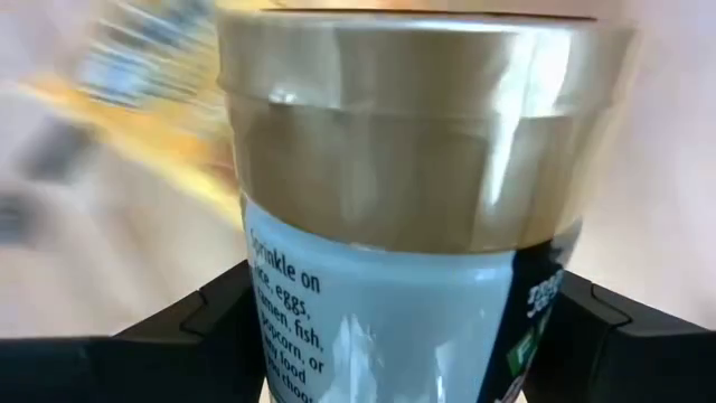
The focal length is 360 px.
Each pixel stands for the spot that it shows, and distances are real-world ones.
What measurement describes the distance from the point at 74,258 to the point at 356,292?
0.259m

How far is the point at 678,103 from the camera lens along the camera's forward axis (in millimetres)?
134

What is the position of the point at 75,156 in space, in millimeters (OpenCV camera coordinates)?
(-166, -26, 215)

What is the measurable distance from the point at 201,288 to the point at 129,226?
0.174 metres

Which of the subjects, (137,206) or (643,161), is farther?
(137,206)

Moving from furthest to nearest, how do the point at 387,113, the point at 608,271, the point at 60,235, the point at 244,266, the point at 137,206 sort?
the point at 60,235 > the point at 137,206 > the point at 608,271 > the point at 244,266 > the point at 387,113

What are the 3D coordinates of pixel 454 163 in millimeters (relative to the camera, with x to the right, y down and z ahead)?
(12, -4, 46)

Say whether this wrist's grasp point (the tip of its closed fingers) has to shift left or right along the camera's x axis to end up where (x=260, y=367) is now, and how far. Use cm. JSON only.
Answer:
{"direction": "left", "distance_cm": 3.1}

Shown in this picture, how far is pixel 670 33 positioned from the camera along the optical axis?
130 mm

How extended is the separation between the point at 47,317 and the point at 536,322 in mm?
321

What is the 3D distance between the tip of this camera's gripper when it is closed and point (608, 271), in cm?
10.8

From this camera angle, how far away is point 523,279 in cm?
5.4

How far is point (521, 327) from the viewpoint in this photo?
2.30 inches

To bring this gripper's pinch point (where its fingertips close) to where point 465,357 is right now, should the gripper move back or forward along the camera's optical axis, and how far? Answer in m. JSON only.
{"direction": "back", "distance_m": 0.053}

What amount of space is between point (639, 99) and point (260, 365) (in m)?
0.160

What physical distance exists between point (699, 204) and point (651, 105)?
0.141 ft

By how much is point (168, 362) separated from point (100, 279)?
234 millimetres

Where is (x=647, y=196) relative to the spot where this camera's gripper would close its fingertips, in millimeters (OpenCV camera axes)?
(106, -20, 35)

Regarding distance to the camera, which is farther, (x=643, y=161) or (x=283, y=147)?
(x=643, y=161)

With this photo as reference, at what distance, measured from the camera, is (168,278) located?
0.218 m

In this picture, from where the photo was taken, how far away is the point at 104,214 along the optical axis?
22.0 cm

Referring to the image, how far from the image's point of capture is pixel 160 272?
219 millimetres

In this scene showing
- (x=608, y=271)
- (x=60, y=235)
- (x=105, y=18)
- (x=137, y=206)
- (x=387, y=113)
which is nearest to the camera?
(x=387, y=113)

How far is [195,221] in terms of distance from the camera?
0.667 ft

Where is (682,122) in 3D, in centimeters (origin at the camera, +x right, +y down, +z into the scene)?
(12.3, -2.9, 13.5)

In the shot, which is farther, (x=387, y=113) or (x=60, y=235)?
(x=60, y=235)

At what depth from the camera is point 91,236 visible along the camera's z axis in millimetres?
227
